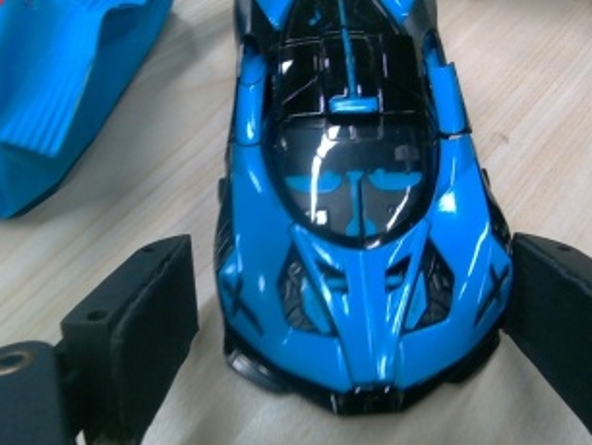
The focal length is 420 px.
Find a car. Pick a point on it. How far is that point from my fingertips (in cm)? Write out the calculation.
Where the fingertips would meet: pixel (343, 260), depth ≈ 11.4 cm
Car: pixel (362, 266), depth ≈ 9.3 cm
Ahead = object depth - fingertip depth = 9.3 - 11.4 = -2.1 cm
Right of the fingertips ≈ 0.2 cm
Down from the fingertips ≈ 0.0 cm
Straight-line distance = √(ahead² + right² + down²) = √((-2.1)² + 0.2² + 0.0²) = 2.1 cm
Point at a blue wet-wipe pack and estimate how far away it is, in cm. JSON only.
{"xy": [18, 66], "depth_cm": 9.6}
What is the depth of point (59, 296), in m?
0.112
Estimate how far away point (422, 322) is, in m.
0.090
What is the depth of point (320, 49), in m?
0.111
